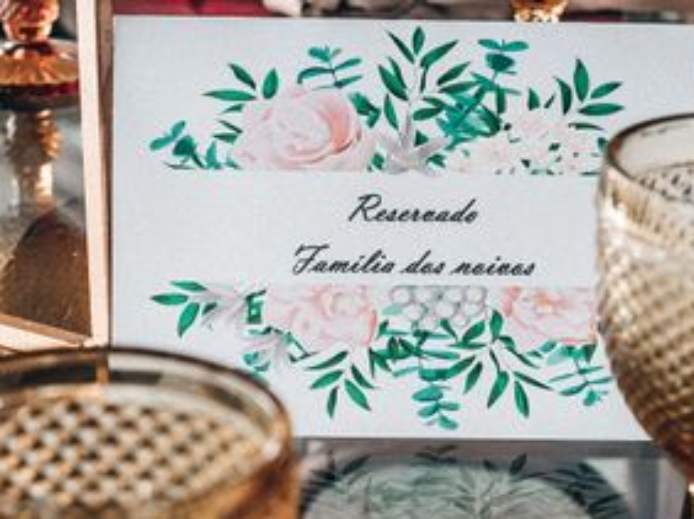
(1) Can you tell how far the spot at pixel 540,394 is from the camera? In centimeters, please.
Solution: 97.8 centimeters
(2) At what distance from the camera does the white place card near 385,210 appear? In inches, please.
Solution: 37.8 inches
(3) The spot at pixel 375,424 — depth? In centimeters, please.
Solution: 97.6 centimeters
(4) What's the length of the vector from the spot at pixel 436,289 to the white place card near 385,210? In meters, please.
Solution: 0.029 meters
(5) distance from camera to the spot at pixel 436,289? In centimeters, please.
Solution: 97.0 centimeters
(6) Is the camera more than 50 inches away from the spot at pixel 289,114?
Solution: No
